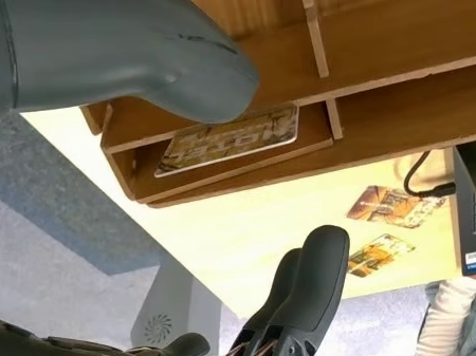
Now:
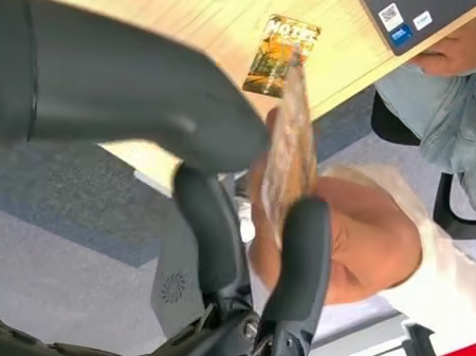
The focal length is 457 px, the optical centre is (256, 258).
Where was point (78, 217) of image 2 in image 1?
[69, 219]
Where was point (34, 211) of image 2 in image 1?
[27, 204]
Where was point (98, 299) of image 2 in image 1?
[58, 293]
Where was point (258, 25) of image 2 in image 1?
[371, 238]
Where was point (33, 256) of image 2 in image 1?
[9, 241]
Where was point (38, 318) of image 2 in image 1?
out of view
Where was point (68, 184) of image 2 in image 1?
[71, 189]
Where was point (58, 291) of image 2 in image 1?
[21, 277]
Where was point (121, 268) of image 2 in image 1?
[92, 272]
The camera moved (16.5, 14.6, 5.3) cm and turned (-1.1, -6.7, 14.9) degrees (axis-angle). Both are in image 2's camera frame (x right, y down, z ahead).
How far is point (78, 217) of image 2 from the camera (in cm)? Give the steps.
In image 1: (69, 219)
Lens distortion: small
Without the rotation = (69, 219) rotated by (1.1, 6.7, -14.9) degrees = (124, 253)
Parallax in x = 124 - 78 = 46 px
Pixels from centre = 124 - 256 = -132 px
Depth = (focal length * move right - pixels from centre * move ahead) / parallax = (457 * 16.5 - (-132) * 5.3) / 46 = (7540.5 - (-699.6)) / 46 = 8240.1 / 46 = 179.1 cm
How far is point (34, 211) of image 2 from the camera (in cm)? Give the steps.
In image 1: (27, 204)
Lens distortion: small
Without the rotation = (27, 204) rotated by (1.1, 6.7, -14.9) degrees = (83, 249)
Parallax in x = 83 - 34 = 49 px
Pixels from centre = 83 - 256 = -173 px
Depth = (focal length * move right - pixels from centre * move ahead) / parallax = (457 * 16.5 - (-173) * 5.3) / 49 = (7540.5 - (-916.9)) / 49 = 8457.4 / 49 = 172.6 cm
